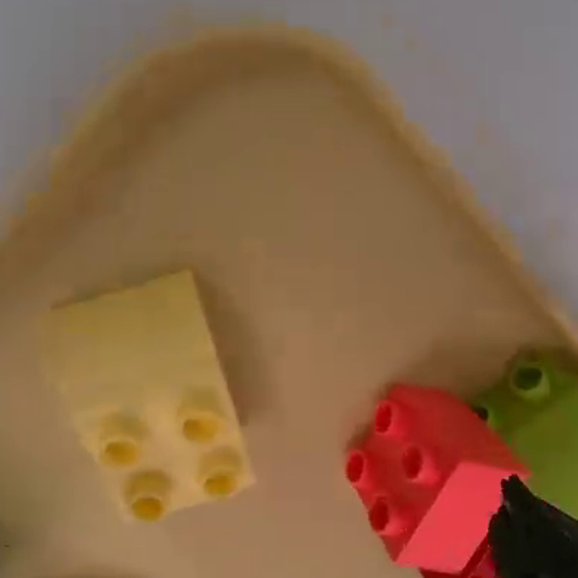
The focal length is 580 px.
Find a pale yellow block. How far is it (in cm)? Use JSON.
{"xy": [150, 391], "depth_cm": 11.5}
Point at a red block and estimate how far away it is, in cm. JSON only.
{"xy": [430, 473], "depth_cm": 12.5}
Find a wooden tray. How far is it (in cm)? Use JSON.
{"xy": [305, 194], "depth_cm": 12.1}
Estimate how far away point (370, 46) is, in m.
0.115
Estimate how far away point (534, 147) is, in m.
0.133
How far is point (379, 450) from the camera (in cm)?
14.4
